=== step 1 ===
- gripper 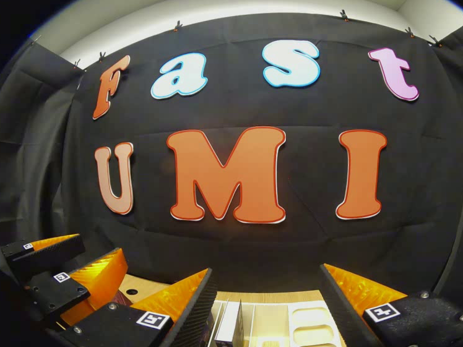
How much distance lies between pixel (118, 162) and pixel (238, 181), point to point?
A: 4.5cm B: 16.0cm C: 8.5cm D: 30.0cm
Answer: B
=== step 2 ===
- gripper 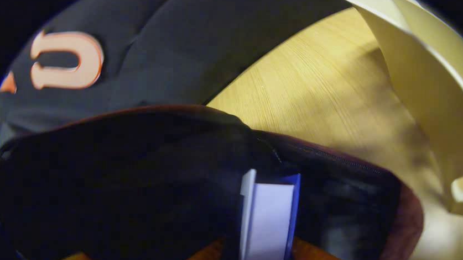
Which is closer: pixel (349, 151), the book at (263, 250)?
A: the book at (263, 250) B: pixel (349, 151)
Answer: A
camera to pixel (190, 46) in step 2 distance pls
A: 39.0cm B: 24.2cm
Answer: A
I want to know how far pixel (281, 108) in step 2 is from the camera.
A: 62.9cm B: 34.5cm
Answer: B
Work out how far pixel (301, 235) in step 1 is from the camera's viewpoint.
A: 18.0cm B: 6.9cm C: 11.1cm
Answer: A
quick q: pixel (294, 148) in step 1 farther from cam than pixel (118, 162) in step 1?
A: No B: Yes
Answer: A
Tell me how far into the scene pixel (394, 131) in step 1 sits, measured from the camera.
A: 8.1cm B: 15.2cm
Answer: B
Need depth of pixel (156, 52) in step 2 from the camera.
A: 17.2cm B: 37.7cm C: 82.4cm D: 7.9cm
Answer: B
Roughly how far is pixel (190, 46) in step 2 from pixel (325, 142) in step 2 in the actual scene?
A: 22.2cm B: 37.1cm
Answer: B
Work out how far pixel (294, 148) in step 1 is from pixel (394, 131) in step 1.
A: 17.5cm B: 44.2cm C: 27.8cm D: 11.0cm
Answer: D
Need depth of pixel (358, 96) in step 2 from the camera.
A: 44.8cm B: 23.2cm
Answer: B
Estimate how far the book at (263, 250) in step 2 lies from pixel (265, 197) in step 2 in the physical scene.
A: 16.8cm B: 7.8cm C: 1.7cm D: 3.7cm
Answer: D
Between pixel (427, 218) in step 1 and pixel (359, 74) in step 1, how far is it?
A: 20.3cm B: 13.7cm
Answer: A
